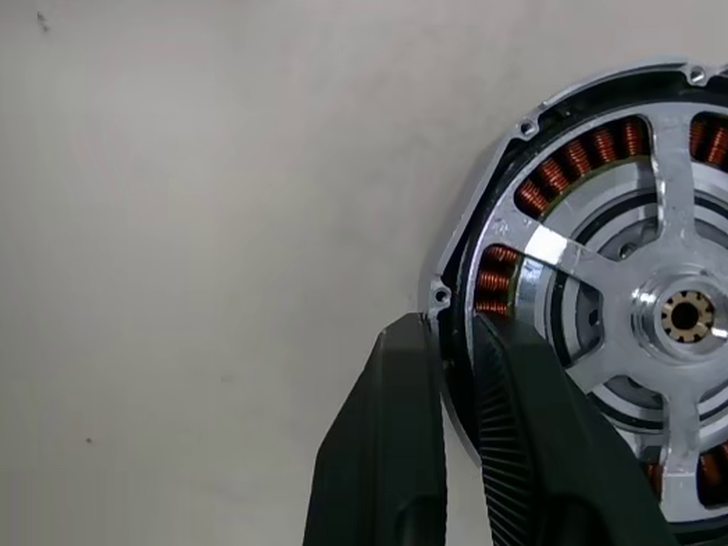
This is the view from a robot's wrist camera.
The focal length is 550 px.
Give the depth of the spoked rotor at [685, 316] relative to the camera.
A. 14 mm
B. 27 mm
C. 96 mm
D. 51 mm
C
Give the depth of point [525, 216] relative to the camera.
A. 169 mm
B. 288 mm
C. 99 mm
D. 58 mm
C
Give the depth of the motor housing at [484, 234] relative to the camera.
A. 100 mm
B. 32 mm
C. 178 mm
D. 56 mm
A
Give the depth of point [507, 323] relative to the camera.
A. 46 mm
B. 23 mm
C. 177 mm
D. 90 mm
D
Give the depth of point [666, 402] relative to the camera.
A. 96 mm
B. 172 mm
A
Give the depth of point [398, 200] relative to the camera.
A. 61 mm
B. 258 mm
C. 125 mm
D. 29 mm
C
